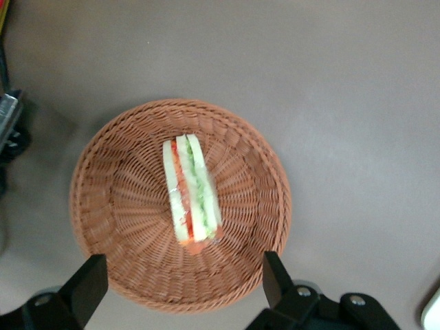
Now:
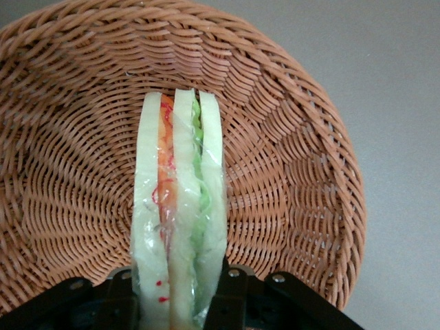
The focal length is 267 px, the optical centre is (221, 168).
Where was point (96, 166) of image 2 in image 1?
[147, 185]
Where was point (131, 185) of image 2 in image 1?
[167, 191]
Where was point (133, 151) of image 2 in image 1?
[163, 173]
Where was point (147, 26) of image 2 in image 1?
[155, 114]
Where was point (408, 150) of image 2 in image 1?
[312, 129]
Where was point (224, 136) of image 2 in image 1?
[206, 152]
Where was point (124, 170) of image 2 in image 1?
[161, 183]
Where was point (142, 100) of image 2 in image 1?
[161, 146]
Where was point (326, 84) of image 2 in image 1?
[254, 108]
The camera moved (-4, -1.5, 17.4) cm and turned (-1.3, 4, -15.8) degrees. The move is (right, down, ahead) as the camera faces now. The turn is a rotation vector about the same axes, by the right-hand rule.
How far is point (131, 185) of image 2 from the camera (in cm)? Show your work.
Match in image 1: (167, 191)
Lens distortion: small
Without the rotation = (167, 191) rotated by (1.3, -4, 15.8) degrees = (144, 167)
Shift in y = 167 - 185 = -18 px
Pixels from centre = 167 - 168 = -1 px
Depth = (focal length * move down - pixels from centre * move ahead) / shift = (267 * (-1.5) - (-1) * 17.4) / (-18) = (-400.5 - (-17.4)) / (-18) = -383.1 / (-18) = 21.3 cm
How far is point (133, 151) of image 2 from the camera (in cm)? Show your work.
Match in image 1: (163, 173)
Lens distortion: small
Without the rotation = (163, 173) rotated by (1.3, -4, 15.8) degrees = (145, 148)
Shift in x = 145 - 133 = 12 px
Pixels from centre = 145 - 221 = -76 px
Depth = (focal length * move right - pixels from centre * move ahead) / shift = (267 * (-4) - (-76) * 17.4) / 12 = (-1068 - (-1322.4)) / 12 = 254.4 / 12 = 21.2 cm
